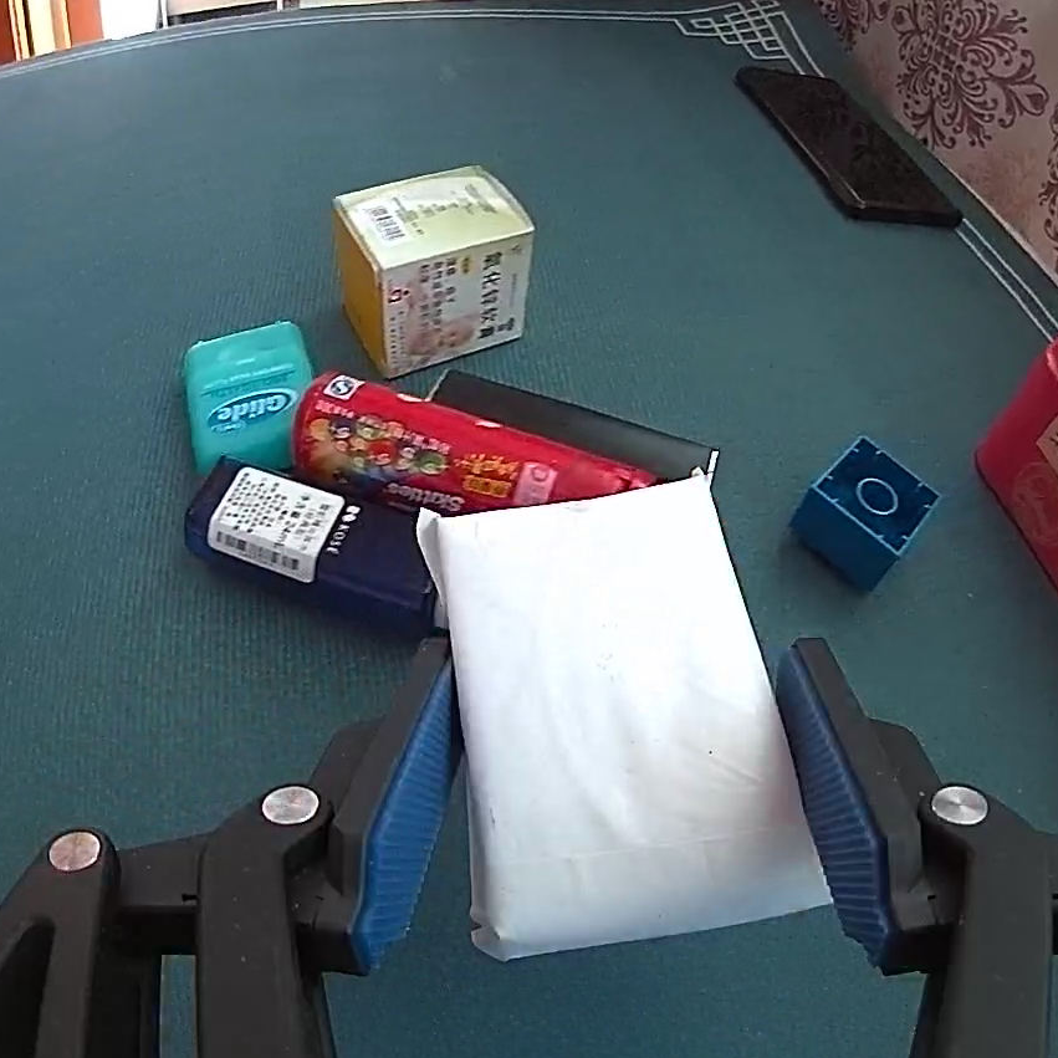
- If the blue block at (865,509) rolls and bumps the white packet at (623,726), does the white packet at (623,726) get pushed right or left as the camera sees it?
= left
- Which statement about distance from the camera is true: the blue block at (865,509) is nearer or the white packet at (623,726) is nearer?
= the white packet is nearer
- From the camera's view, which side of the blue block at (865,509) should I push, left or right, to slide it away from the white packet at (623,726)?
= left
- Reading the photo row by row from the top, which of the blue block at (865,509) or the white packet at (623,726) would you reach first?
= the blue block
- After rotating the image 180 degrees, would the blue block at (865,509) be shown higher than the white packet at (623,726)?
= no
